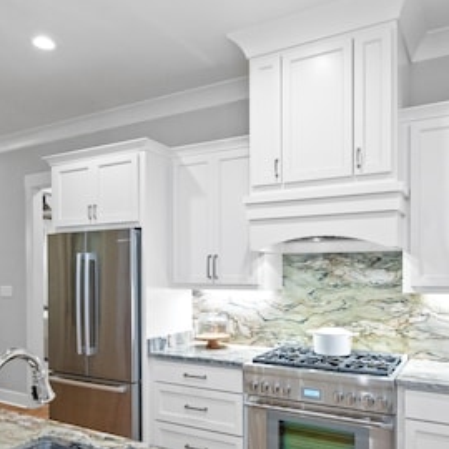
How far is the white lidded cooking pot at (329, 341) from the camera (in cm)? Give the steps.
Endpoints: (311, 341), (352, 341)
Real size ≈ 23.6 cm
Size in the image = 352 − 311 = 41 px
Focal length ≈ 480 px
Distance = focal length × real size / size in the image = 480 × 23.6 / 41 = 276.3 cm
